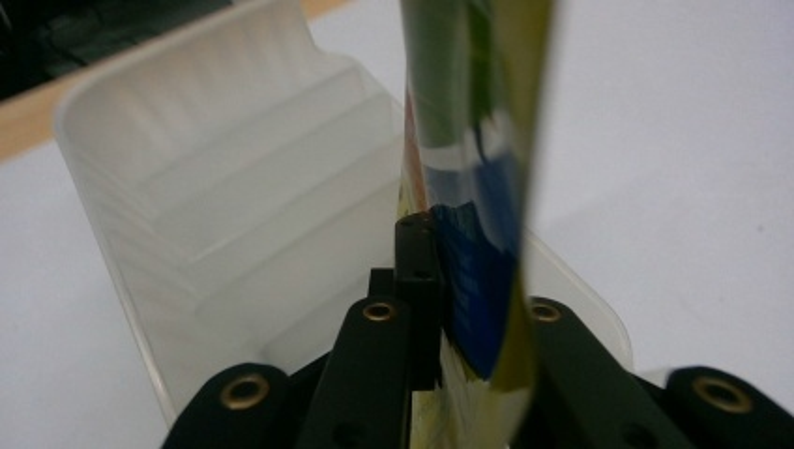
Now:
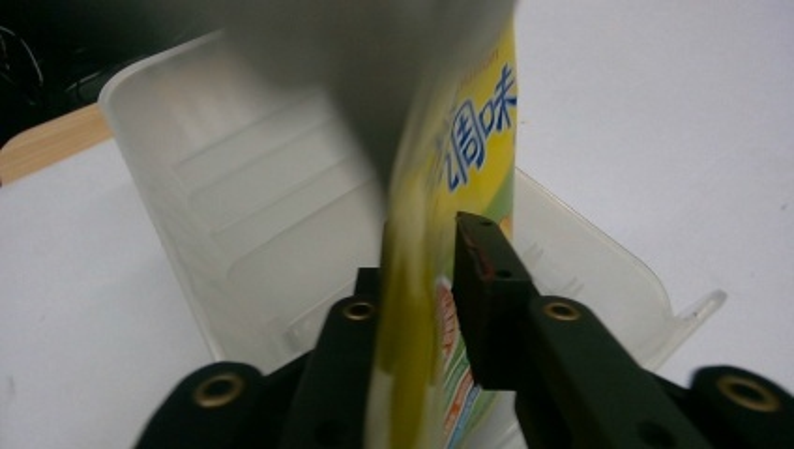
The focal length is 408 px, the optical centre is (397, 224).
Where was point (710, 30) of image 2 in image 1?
[712, 22]
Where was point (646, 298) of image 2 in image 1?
[616, 322]
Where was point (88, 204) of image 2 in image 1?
[57, 204]
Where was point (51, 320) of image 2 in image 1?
[24, 330]
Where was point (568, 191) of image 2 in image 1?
[549, 204]
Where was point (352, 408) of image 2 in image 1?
on the gripper
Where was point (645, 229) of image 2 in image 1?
[622, 248]
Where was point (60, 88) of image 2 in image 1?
[29, 34]
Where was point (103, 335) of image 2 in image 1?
[78, 347]
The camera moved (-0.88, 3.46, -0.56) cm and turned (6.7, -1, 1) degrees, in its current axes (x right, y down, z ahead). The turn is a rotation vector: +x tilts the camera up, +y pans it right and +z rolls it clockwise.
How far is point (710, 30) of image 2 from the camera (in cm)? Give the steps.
In image 1: (712, 22)
Lens distortion: small
With the camera's turn undone = (712, 22) rotated by (-6.7, 1, -1) degrees = (704, 71)
Parallax in y = 71 − 30 = 41 px
Pixels from centre = 71 − 224 = -153 px
Depth = (focal length × move down − pixels from centre × move ahead) / parallax = (408 × 3.46 − (-153) × (-0.56)) / 41 = (1411.68 − 85.68) / 41 = 1326 / 41 = 32.3 cm
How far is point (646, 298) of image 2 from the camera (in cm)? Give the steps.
In image 1: (616, 322)
Lens distortion: small
With the camera's turn undone = (616, 322) rotated by (-6.7, 1, -1) degrees = (636, 371)
Parallax in y = 371 − 298 = 73 px
Pixels from centre = 371 − 224 = 147 px
Depth = (focal length × move down − pixels from centre × move ahead) / parallax = (408 × 3.46 − 147 × (-0.56)) / 73 = (1411.68 − (-82.32)) / 73 = 1494 / 73 = 20.5 cm
